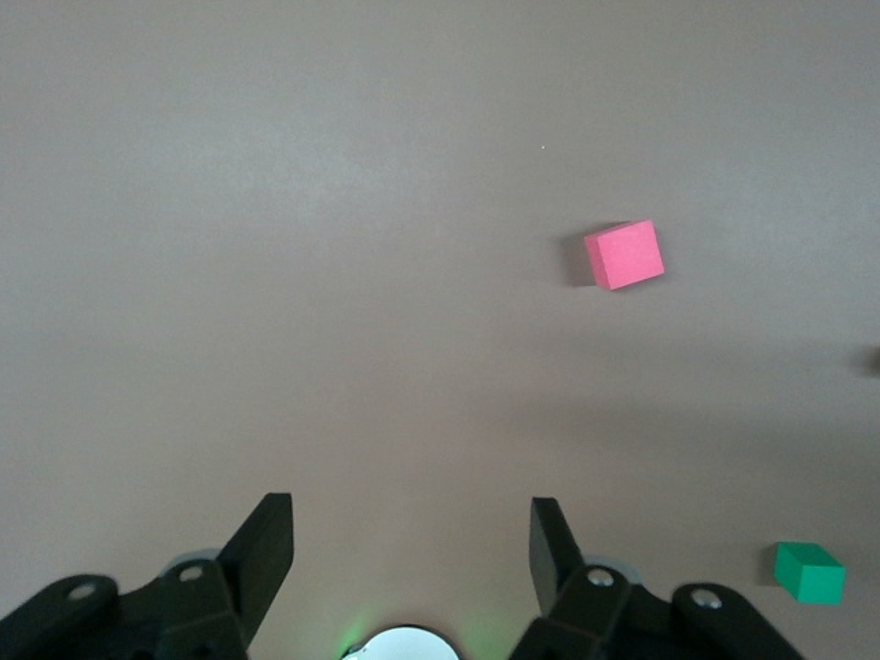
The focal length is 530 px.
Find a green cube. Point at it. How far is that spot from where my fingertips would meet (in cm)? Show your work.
Where the fingertips would meet: at (410, 537), depth ≈ 16.4 cm
Green cube: at (807, 571), depth ≈ 62.6 cm
Ahead = object depth − fingertip depth = 62.6 − 16.4 = 46.2 cm
Right of the fingertips ≈ 44.1 cm
Down from the fingertips ≈ 21.7 cm
Straight-line distance = √(ahead² + right² + down²) = √(46.2² + 44.1² + 21.7²) = 67.5 cm
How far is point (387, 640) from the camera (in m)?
0.707
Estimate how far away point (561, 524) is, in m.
0.135
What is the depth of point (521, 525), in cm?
68.2
